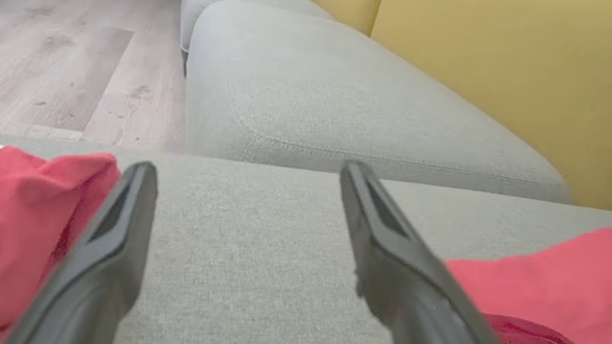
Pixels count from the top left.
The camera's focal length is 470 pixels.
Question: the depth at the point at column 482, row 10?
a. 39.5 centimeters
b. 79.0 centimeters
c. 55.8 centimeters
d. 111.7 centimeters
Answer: d.

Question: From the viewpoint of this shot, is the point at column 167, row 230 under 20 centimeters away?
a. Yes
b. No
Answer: b.

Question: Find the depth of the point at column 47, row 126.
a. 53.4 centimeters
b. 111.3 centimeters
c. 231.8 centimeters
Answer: b.

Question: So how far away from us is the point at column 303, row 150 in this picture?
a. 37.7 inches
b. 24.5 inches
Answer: b.

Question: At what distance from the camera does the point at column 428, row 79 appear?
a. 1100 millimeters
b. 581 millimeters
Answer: a.

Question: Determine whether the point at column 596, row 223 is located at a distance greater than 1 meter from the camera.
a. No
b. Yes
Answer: a.

